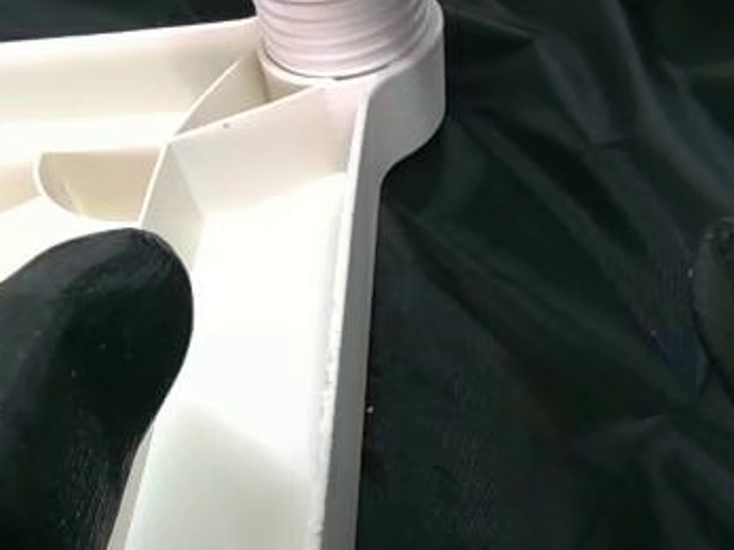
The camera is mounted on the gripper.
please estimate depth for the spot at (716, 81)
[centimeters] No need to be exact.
26

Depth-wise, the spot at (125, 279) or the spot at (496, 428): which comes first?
spot at (125, 279)

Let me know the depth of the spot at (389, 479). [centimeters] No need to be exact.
20

